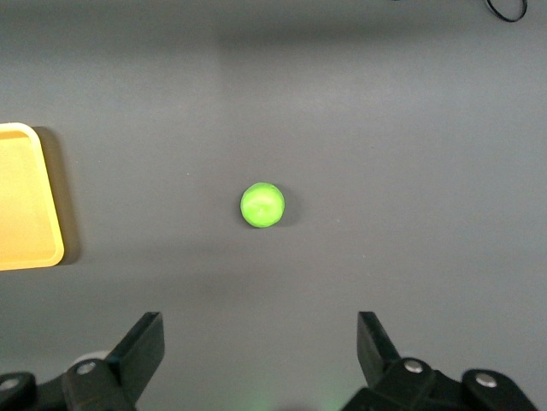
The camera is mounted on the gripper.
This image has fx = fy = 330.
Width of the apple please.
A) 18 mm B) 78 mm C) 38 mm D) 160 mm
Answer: B
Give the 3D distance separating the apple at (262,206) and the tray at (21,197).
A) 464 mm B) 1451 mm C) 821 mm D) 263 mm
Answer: A
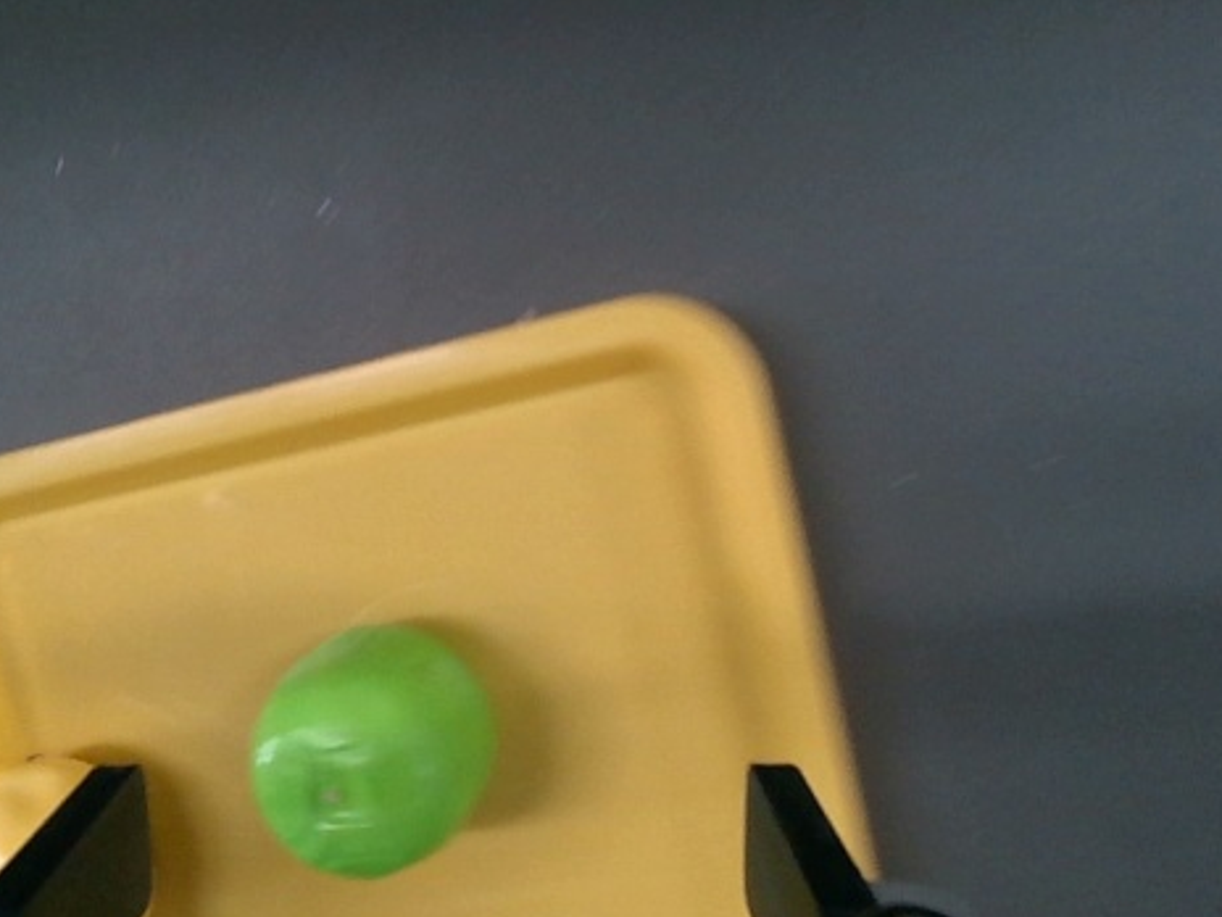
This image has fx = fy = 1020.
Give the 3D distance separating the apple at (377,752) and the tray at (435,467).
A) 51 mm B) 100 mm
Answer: B
